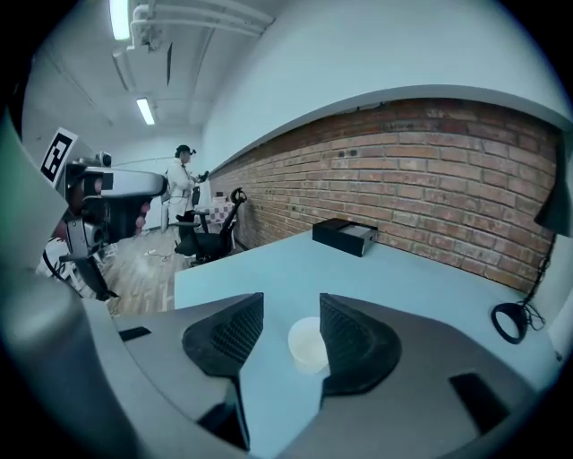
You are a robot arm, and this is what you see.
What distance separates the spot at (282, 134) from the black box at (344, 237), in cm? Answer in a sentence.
Taking depth into account, the spot at (282, 134) and the black box at (344, 237) are 94.2 cm apart.
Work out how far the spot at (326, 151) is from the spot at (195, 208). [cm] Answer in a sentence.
The direct distance between the spot at (326, 151) and the spot at (195, 208) works out to 203.4 cm.
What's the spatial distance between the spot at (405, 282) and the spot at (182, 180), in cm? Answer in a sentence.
The segment joining the spot at (405, 282) and the spot at (182, 180) has a length of 234.4 cm.
